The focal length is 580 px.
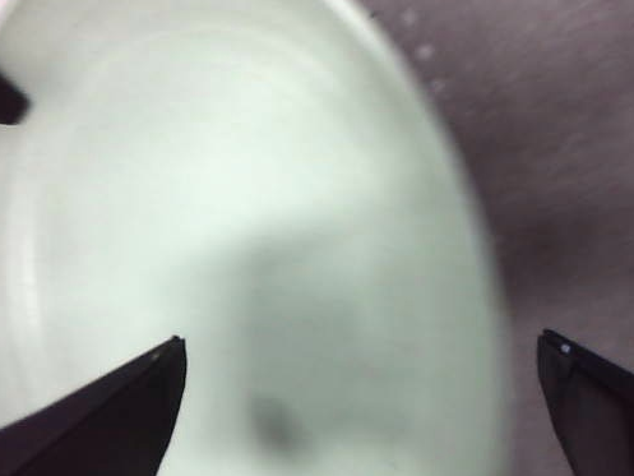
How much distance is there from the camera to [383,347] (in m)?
0.175

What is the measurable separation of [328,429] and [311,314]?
0.124 feet

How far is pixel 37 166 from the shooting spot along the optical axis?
228mm

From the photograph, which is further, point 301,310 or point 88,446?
point 301,310

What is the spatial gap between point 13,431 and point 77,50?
0.155 metres

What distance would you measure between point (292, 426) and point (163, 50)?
0.135 m

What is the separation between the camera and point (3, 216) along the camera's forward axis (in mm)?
233

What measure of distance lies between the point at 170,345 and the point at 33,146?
0.451 feet

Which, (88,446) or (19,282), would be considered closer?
(88,446)

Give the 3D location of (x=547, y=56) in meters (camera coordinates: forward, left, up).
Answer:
(0.300, -0.122, 0.096)

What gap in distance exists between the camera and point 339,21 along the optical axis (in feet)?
0.538

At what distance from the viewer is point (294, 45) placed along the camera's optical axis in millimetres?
178

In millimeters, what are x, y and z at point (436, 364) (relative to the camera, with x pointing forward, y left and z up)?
(160, -34, -35)

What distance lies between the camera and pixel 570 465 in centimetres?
11.4

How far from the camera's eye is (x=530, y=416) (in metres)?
0.358

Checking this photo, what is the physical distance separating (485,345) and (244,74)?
0.115 metres

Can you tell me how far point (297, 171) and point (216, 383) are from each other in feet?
0.261

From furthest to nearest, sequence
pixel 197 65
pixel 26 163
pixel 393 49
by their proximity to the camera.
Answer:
1. pixel 393 49
2. pixel 26 163
3. pixel 197 65

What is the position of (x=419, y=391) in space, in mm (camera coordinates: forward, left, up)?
(166, -30, -44)

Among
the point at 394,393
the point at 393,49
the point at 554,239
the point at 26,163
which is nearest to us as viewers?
the point at 394,393

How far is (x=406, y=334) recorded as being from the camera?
168 mm

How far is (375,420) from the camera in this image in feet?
0.586

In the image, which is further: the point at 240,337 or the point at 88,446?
the point at 240,337
